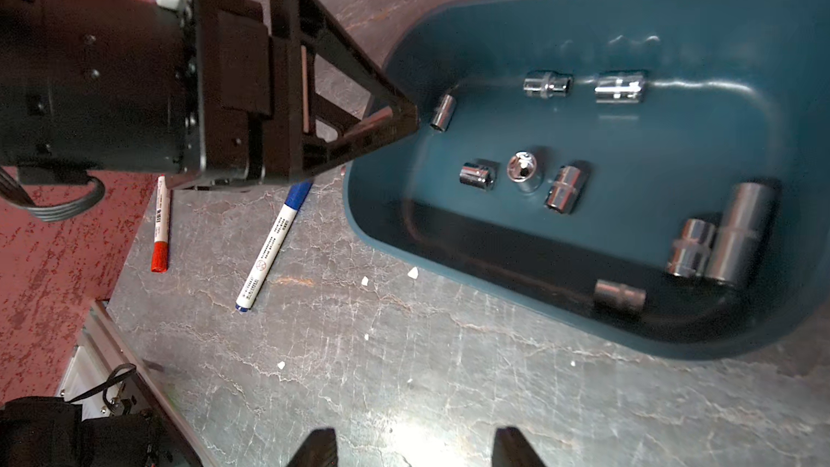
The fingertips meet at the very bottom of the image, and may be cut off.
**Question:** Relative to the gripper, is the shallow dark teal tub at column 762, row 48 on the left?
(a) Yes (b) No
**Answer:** b

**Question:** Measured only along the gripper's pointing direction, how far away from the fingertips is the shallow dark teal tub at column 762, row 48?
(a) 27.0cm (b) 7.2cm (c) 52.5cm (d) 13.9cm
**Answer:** d

